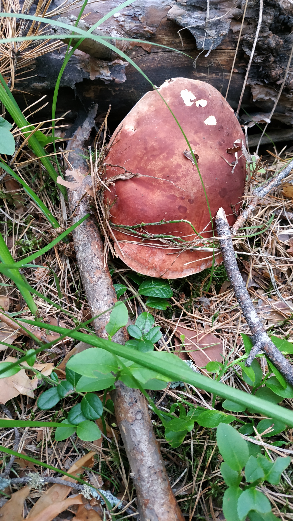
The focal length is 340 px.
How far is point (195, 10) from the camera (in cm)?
28.0
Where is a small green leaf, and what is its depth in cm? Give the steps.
Position in the image: (93, 362)
Endpoints: (67, 363), (117, 361)
Apparent span = sqrt((117 - 67)**2 + (363 - 361)**2) = 50 px
True span ~ 2.3 cm
Distance from the camera = focal length * true span / apparent span = 340 * 2.3 / 50 = 15.6 cm
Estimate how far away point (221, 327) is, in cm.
25.1
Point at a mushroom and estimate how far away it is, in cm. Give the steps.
Position in the image: (173, 177)
Endpoints: (156, 276), (190, 79)
Apparent span = sqrt((190 - 156)**2 + (276 - 79)**2) = 200 px
True span ~ 14.2 cm
Distance from the camera = focal length * true span / apparent span = 340 * 14.2 / 200 = 24.1 cm
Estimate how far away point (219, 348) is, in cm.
24.2
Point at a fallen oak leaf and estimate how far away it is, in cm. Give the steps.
Position in the image: (79, 182)
Endpoints: (58, 175), (92, 187)
Apparent span = sqrt((92 - 58)**2 + (187 - 175)**2) = 36 px
True span ~ 2.7 cm
Distance from the camera = focal length * true span / apparent span = 340 * 2.7 / 36 = 25.5 cm
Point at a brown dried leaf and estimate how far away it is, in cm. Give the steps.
Position in the image: (60, 489)
Endpoints: (29, 519), (94, 452)
Apparent span = sqrt((94 - 29)**2 + (519 - 452)**2) = 93 px
True span ~ 4.9 cm
Distance from the camera = focal length * true span / apparent span = 340 * 4.9 / 93 = 17.9 cm
